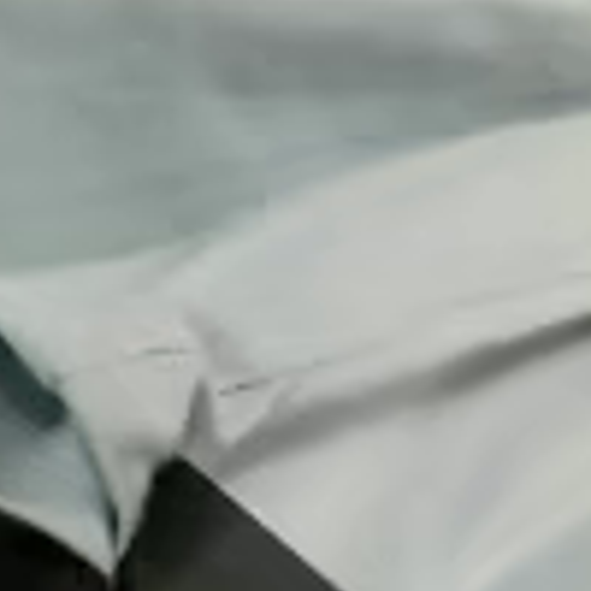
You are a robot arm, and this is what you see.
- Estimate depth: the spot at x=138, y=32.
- Estimated at 8.8 in.
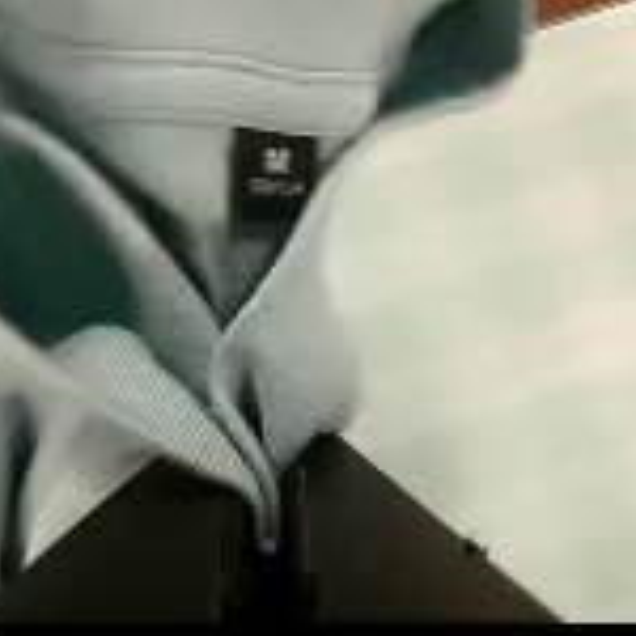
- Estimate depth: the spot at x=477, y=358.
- Estimated at 21.8 in.
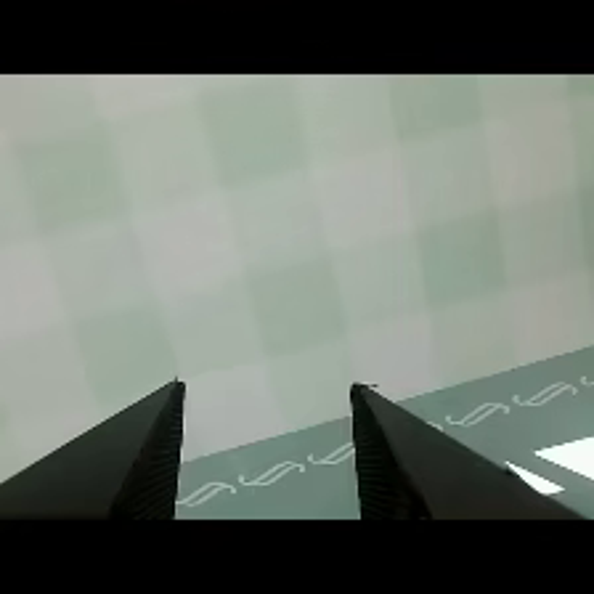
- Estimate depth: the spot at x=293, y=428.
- Estimated at 11.7 in.
